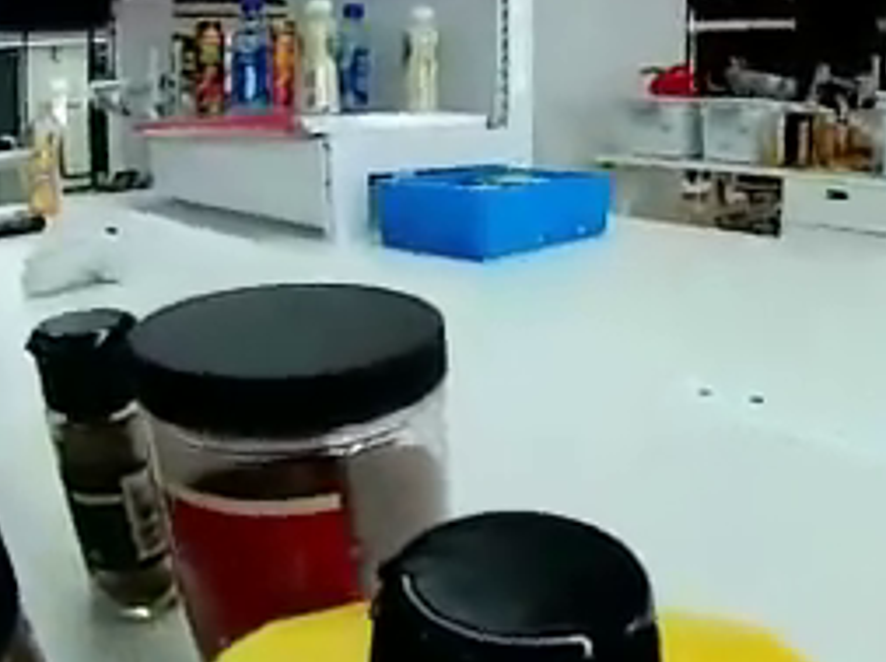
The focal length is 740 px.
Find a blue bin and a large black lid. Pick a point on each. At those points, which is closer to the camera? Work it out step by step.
Blue bin: at (439, 211), depth ≈ 88.7 cm
Large black lid: at (267, 359), depth ≈ 15.8 cm
Compare the depths: 15.8 < 88.7
Closer to the camera: large black lid
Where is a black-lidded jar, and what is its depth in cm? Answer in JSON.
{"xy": [82, 352], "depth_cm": 20.6}
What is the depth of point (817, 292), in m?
0.716
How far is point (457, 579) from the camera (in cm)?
9.7
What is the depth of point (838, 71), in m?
6.159
